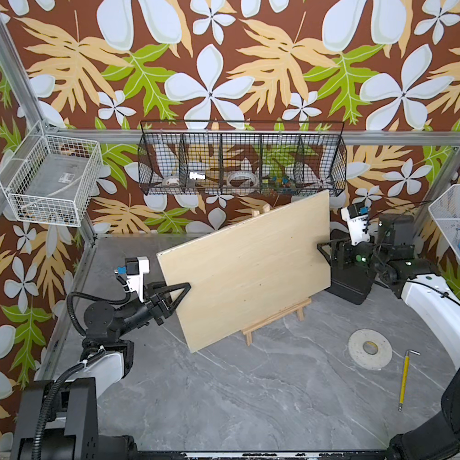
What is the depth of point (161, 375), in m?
0.899
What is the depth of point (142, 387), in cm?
88.2
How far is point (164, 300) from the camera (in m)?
0.722
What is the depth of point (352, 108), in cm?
90.6
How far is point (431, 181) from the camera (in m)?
1.091
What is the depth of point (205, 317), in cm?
78.6
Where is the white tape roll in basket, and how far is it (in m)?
(240, 178), 1.000 m
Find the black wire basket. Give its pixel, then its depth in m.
(223, 156), 0.986 m
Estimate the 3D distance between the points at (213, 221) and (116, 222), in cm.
35.2
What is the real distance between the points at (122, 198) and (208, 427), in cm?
77.5
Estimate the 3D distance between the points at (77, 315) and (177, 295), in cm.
45.1
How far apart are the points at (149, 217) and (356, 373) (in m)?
0.853
